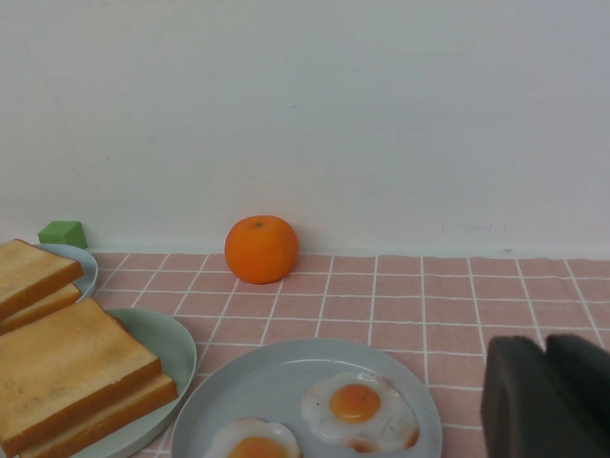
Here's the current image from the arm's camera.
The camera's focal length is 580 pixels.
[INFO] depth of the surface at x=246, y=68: 55.6 centimetres
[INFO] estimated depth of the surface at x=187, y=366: 48.1 centimetres
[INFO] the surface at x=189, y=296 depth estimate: 59.2 centimetres
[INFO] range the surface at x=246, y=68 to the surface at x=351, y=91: 10.3 centimetres
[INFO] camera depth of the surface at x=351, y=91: 55.2 centimetres
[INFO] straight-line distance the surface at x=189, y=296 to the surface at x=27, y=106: 26.4 centimetres
